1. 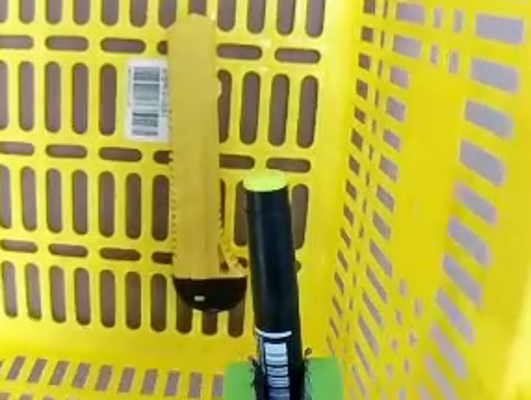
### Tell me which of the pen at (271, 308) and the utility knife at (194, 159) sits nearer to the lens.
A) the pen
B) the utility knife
A) the pen

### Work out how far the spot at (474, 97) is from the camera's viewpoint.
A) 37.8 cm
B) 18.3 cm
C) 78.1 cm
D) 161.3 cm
B) 18.3 cm

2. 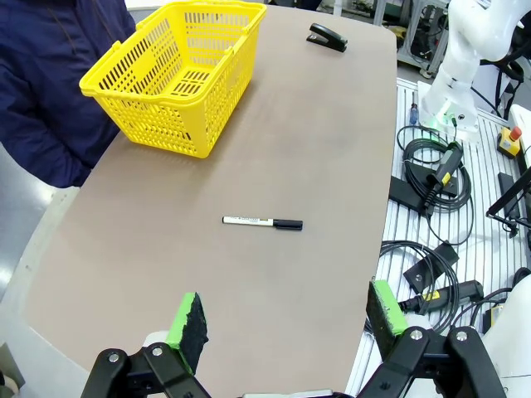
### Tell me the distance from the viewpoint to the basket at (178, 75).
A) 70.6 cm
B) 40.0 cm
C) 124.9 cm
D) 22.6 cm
A) 70.6 cm

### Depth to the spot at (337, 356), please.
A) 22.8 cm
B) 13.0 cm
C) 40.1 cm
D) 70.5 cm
C) 40.1 cm

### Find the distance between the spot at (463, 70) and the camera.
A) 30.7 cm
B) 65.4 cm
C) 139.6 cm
B) 65.4 cm

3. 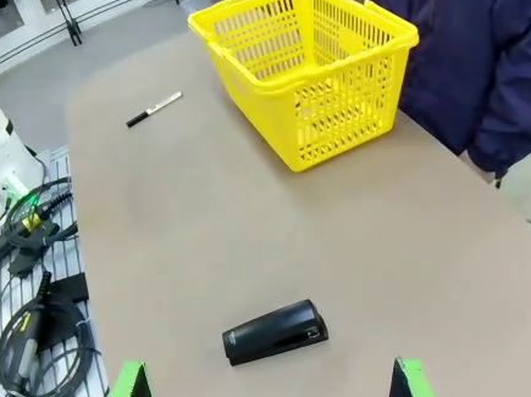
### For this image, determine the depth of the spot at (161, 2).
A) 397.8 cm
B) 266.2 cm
A) 397.8 cm

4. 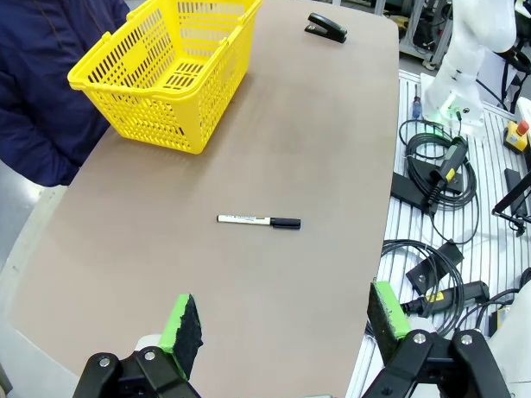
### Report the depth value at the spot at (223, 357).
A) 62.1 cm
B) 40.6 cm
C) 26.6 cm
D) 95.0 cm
B) 40.6 cm

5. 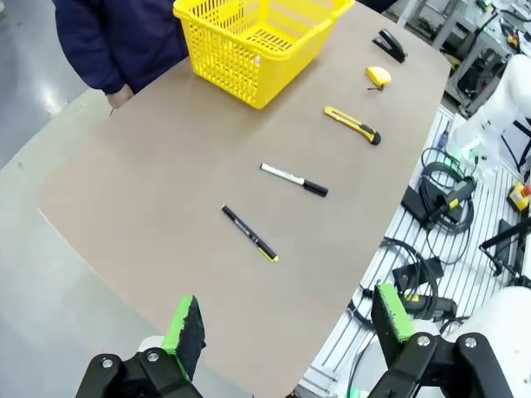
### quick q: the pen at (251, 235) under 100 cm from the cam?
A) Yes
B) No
A) Yes

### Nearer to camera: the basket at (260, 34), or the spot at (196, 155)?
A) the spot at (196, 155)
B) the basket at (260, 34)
A) the spot at (196, 155)

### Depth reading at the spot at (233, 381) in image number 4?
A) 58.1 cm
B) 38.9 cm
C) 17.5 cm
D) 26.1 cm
B) 38.9 cm

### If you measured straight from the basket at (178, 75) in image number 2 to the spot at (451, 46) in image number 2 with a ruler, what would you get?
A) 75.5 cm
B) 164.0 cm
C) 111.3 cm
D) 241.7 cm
A) 75.5 cm

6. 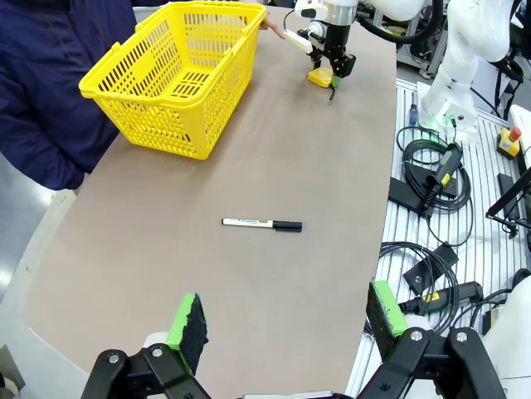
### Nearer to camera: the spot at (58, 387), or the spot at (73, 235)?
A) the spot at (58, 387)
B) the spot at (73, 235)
B) the spot at (73, 235)

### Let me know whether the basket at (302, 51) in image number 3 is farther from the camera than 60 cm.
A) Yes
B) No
A) Yes

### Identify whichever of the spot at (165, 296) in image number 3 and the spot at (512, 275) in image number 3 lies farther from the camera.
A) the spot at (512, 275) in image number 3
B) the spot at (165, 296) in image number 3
B) the spot at (165, 296) in image number 3

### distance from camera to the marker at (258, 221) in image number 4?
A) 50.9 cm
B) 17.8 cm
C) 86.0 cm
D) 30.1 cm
A) 50.9 cm

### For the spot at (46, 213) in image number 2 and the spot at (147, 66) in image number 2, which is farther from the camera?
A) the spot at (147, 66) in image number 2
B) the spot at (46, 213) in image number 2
B) the spot at (46, 213) in image number 2

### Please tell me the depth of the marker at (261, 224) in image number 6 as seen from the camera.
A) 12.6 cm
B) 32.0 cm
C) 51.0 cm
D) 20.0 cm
C) 51.0 cm

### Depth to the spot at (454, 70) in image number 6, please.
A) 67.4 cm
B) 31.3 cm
A) 67.4 cm

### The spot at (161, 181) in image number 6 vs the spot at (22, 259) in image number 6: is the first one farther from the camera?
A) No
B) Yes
A) No

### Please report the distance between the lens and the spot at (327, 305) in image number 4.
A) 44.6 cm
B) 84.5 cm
A) 44.6 cm

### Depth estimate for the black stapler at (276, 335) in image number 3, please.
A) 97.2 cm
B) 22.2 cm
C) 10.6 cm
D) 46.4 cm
D) 46.4 cm

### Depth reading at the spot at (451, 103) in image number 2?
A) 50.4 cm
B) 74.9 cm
B) 74.9 cm

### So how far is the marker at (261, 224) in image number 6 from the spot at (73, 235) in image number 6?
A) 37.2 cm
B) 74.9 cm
A) 37.2 cm

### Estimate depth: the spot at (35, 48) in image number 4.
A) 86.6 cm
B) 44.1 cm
B) 44.1 cm

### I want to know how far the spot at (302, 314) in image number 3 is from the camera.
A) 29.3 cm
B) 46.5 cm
B) 46.5 cm

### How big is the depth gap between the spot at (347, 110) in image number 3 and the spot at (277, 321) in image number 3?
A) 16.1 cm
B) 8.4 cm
A) 16.1 cm

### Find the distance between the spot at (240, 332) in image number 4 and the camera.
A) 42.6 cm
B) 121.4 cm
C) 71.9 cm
A) 42.6 cm

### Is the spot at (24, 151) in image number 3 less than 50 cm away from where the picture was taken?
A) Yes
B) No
B) No

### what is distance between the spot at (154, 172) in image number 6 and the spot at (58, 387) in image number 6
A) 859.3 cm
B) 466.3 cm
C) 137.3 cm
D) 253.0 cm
C) 137.3 cm

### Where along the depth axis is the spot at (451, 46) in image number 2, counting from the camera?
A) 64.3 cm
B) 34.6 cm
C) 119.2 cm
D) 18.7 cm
A) 64.3 cm

